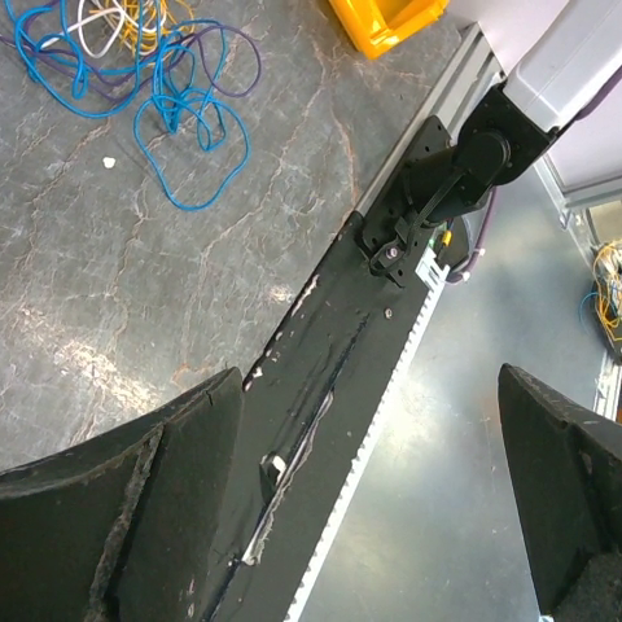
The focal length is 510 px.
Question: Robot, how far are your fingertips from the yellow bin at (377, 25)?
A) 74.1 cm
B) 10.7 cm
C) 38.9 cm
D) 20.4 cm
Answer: C)

